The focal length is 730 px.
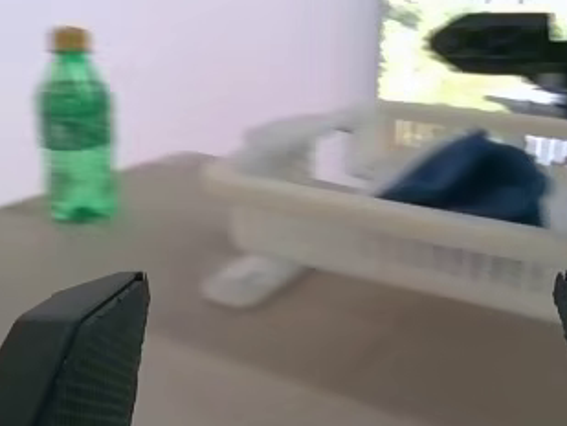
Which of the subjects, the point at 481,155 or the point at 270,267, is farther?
the point at 270,267

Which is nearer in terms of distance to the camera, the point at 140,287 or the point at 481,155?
the point at 140,287

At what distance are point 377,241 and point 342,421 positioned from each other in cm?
9.6

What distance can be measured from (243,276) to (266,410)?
0.512 feet

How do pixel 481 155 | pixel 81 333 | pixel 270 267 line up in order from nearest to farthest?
pixel 81 333, pixel 481 155, pixel 270 267

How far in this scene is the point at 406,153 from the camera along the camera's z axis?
2.117 ft

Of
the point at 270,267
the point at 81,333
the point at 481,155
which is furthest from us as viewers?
the point at 270,267

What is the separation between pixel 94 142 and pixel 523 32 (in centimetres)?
39.4

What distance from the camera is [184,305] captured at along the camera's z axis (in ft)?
1.61

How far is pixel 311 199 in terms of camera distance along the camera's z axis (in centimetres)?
39.5

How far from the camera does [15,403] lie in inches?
2.59

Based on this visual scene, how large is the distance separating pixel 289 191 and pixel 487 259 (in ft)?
0.38

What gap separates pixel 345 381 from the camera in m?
0.41

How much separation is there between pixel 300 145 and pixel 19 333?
0.51 metres

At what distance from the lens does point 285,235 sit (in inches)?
16.58

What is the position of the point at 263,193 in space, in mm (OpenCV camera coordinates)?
(-11, -11, 413)

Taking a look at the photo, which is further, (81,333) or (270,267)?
(270,267)

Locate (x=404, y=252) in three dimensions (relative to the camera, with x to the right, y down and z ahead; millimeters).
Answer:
(64, 21, 381)

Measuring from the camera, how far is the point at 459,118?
61.7 cm

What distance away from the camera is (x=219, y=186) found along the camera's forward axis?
42.9cm

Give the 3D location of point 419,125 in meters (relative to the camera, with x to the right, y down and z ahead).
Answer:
(0.119, -0.076, 0.638)

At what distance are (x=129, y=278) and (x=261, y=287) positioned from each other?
0.41 m

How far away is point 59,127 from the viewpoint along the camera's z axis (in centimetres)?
63.1
